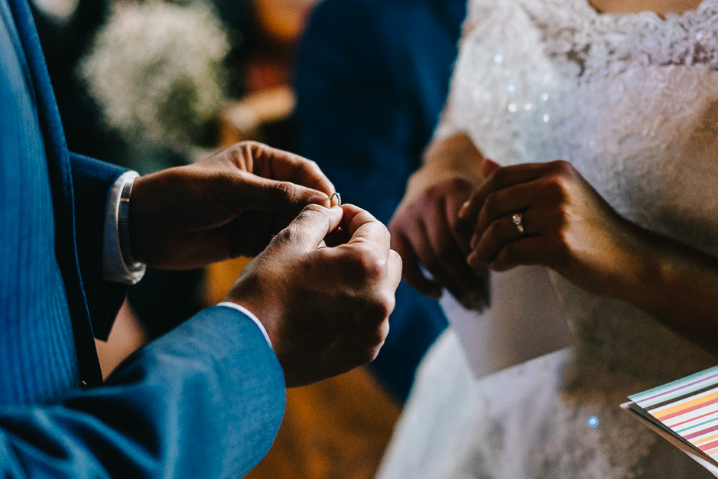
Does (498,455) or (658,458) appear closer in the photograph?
(658,458)

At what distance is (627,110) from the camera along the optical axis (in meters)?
0.72

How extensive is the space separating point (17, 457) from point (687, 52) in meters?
0.66

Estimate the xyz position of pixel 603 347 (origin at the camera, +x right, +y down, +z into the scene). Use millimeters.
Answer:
(280, 123, 781)

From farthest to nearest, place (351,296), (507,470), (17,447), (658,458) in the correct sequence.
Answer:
(507,470), (658,458), (351,296), (17,447)

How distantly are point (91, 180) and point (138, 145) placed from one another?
0.22 meters

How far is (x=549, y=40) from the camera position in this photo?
0.79 m

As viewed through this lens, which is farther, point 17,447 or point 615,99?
point 615,99

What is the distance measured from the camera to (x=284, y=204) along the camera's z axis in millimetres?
583

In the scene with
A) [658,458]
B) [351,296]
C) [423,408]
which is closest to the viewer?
[351,296]

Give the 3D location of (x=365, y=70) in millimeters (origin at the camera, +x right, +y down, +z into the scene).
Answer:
(14, -343, 1416)

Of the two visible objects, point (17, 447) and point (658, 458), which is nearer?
point (17, 447)

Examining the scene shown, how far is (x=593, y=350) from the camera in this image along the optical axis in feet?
2.56

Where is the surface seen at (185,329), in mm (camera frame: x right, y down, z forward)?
(-109, 57, 453)

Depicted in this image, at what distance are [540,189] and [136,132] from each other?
0.55 metres

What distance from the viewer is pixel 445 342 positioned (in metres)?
1.04

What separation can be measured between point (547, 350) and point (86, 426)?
1.52ft

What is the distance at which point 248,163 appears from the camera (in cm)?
65

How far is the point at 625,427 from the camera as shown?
0.71 meters

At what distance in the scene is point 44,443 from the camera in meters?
0.38

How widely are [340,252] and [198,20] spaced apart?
125 cm

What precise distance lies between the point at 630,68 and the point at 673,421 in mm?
377

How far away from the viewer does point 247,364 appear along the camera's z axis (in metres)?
0.44
